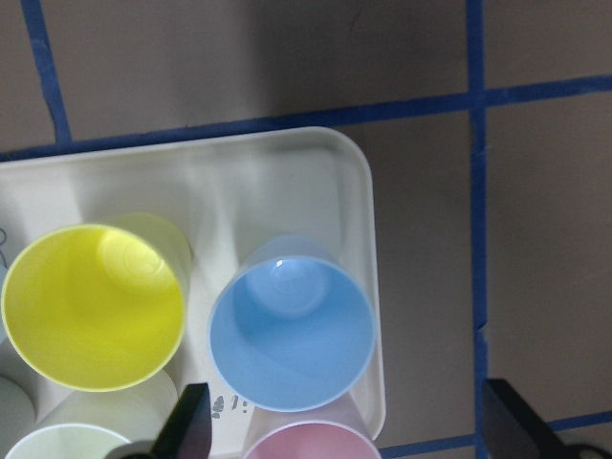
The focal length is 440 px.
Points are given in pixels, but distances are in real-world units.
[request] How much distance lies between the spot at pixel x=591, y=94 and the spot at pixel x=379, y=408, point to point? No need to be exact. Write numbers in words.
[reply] twenty-four centimetres
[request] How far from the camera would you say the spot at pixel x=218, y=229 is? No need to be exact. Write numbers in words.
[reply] twenty-seven centimetres
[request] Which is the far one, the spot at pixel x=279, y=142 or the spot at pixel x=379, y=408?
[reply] the spot at pixel x=379, y=408
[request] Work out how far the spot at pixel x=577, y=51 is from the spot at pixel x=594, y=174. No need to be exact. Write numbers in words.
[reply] eight centimetres
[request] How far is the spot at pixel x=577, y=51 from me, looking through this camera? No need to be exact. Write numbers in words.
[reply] twenty-six centimetres
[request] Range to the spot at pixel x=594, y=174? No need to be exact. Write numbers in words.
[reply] twenty-eight centimetres
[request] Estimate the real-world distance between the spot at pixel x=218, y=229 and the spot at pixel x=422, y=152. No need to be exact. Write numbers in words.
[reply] thirteen centimetres
